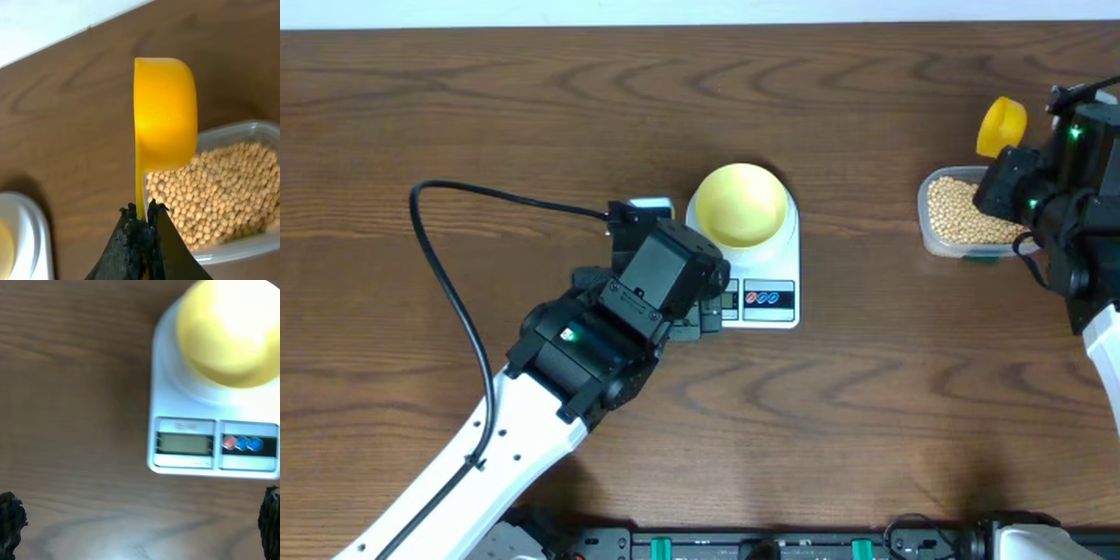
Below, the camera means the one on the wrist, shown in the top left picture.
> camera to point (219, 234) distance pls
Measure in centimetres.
24 cm.
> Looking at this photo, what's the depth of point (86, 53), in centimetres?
44 cm.
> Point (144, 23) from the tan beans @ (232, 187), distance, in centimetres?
31 cm.
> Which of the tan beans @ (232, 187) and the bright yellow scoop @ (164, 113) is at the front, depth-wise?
The bright yellow scoop.
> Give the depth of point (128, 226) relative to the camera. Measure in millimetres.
83 mm.
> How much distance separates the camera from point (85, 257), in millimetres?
327 mm.
